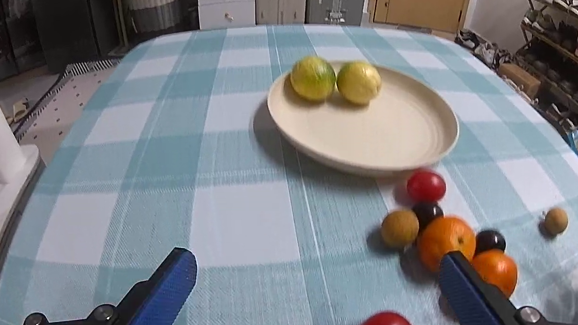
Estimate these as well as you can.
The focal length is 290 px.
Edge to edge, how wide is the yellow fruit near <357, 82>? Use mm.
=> 53 millimeters
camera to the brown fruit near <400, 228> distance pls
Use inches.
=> 8.1 inches
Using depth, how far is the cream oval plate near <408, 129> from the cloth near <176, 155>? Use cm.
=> 26.1 centimeters
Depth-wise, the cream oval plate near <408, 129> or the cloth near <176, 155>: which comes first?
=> The cloth
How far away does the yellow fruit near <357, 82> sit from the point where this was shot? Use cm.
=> 33.0 centimeters
